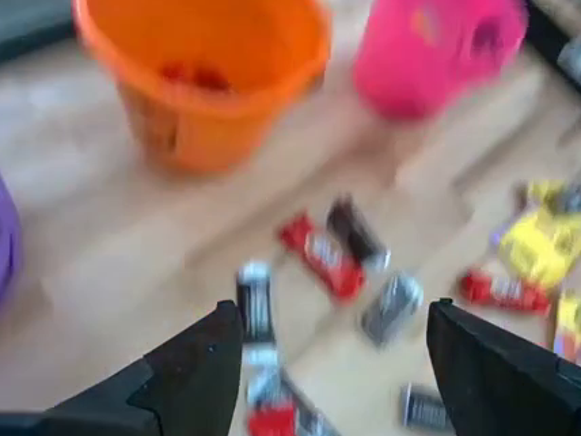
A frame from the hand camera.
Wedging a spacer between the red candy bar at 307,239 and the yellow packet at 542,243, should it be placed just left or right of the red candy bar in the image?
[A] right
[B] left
[A] right
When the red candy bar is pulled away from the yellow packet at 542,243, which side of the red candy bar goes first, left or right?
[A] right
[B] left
[B] left
